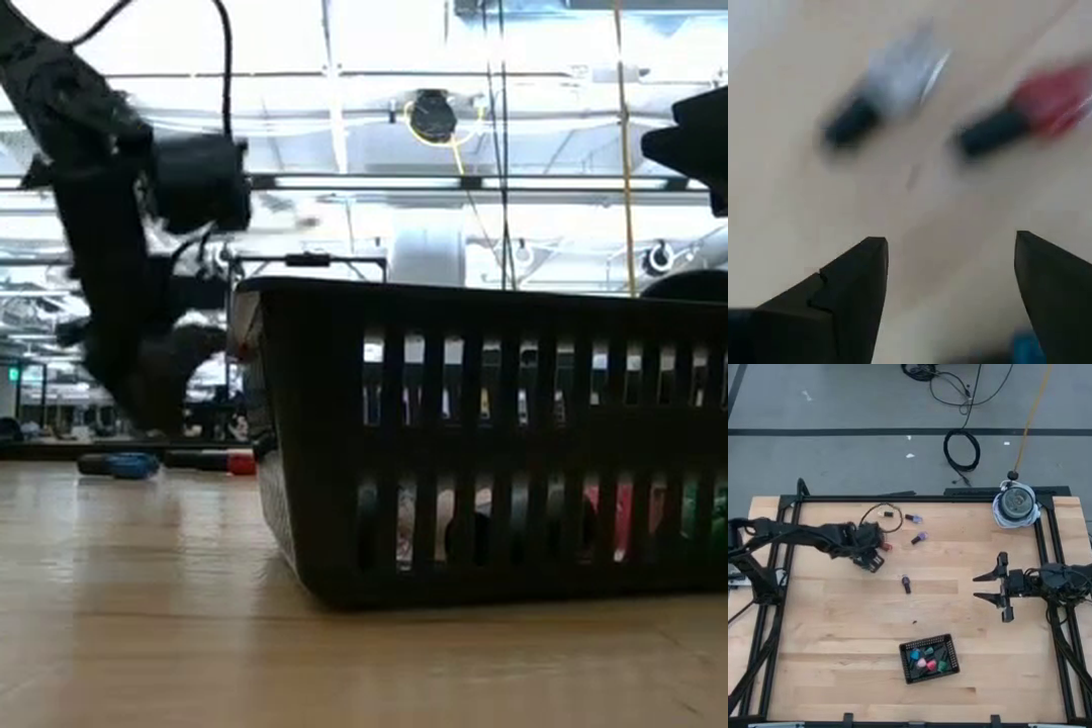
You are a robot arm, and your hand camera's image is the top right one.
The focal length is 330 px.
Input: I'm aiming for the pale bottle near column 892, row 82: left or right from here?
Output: Left
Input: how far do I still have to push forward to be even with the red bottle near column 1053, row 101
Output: 0.027 m
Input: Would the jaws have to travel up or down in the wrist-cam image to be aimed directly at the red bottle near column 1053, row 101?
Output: Up
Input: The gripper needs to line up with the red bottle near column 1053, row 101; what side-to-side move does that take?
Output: Right by 0.039 m
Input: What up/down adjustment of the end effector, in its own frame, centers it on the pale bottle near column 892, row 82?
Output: Up by 0.049 m
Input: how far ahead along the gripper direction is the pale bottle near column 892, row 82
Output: 0.041 m
